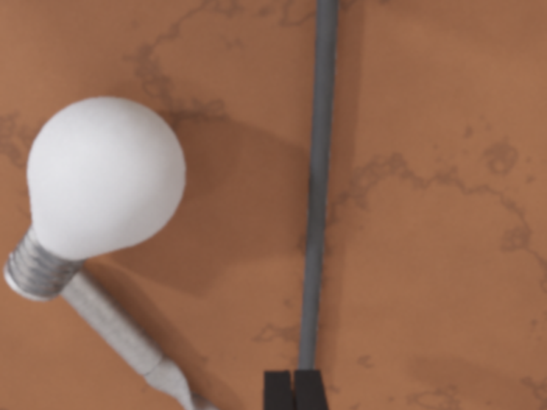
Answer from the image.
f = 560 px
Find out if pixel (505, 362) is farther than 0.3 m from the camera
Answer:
nope
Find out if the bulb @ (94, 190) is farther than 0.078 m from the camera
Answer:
yep
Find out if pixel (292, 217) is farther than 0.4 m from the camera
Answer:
nope
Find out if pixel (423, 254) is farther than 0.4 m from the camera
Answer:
nope
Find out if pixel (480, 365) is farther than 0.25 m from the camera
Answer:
nope
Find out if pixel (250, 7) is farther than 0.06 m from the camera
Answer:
yep
